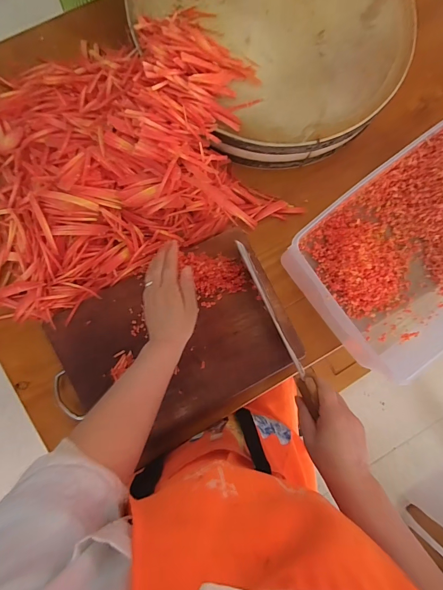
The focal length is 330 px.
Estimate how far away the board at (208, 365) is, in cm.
48.6
